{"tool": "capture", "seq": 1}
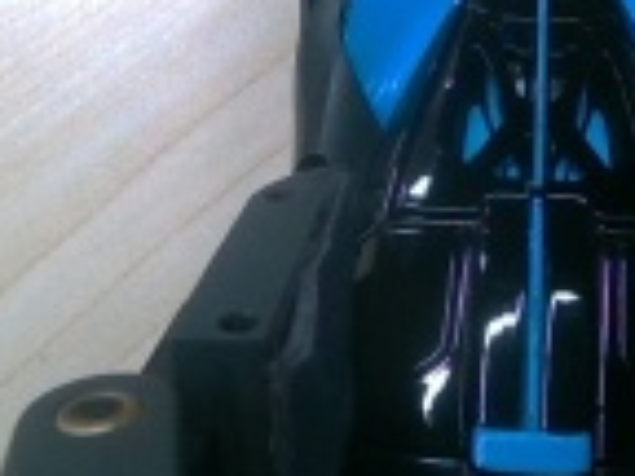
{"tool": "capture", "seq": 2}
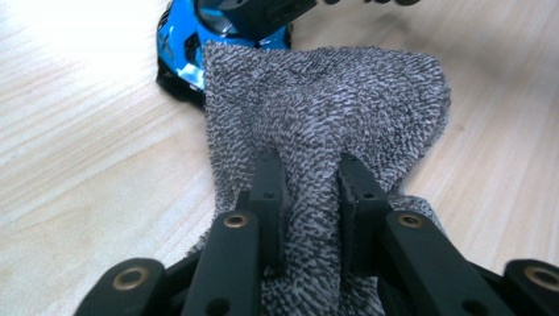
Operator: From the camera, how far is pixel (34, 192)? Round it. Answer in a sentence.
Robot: I'd estimate 12 centimeters.
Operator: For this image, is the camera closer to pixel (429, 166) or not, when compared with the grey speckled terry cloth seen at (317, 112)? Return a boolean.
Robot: False
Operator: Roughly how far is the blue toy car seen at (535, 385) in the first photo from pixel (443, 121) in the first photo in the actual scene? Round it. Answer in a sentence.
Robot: That's roughly 3 centimeters.
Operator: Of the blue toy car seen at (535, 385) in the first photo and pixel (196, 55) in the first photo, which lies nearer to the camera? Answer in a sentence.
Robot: Pretty sure it's the blue toy car seen at (535, 385) in the first photo.
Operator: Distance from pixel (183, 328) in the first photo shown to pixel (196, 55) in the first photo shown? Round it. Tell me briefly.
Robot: roughly 10 centimeters
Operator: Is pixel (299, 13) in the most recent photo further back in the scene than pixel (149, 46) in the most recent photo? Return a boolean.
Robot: False
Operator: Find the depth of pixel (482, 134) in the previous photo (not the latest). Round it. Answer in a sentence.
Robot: It's 10 centimeters away.
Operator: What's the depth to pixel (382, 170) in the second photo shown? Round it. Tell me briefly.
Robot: Looks like 10 centimeters.
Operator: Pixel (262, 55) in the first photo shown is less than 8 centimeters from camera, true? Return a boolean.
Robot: False
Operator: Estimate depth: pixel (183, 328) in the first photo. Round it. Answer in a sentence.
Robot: I'd say 8 centimeters.
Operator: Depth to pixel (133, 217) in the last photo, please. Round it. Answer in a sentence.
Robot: I'd say 12 centimeters.
